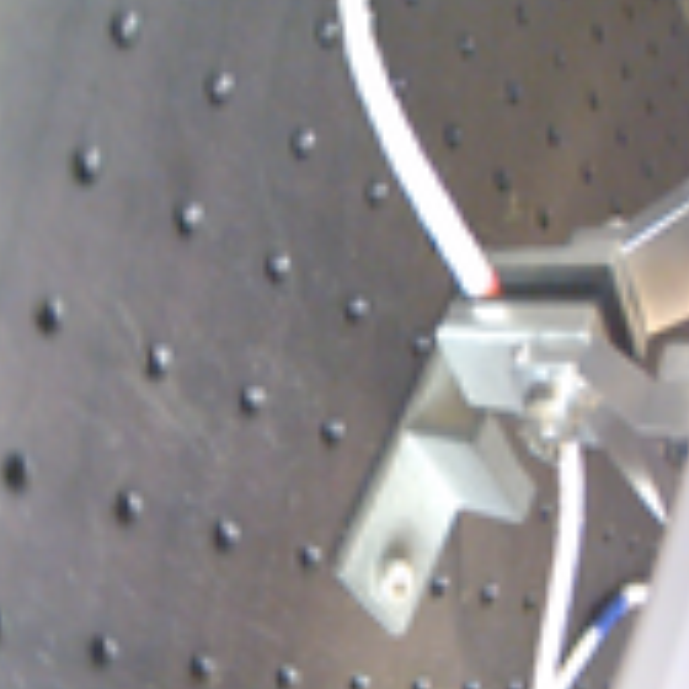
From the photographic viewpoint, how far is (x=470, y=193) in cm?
20.1

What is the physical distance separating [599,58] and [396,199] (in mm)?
130

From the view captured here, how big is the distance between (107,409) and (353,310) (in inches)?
2.77

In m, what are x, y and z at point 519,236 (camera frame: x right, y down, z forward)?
(0.060, -0.027, 0.216)

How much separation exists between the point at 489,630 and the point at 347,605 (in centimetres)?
6.2

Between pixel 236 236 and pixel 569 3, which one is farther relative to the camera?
pixel 569 3

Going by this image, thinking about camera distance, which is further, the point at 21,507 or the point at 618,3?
the point at 618,3

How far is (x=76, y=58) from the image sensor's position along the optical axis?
13.0cm

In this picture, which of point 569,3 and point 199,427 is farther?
point 569,3

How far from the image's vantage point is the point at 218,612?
0.494 ft

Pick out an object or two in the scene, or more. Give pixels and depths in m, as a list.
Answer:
- fixture [439,489]: 0.187 m

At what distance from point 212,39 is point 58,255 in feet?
0.178

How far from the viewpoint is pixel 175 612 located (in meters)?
0.144

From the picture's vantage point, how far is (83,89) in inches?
5.16

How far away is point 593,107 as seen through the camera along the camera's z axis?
25.0 cm

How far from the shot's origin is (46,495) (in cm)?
12.7

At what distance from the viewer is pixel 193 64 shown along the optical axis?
0.482ft

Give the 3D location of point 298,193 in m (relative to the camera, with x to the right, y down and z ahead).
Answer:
(-0.012, -0.029, 0.165)
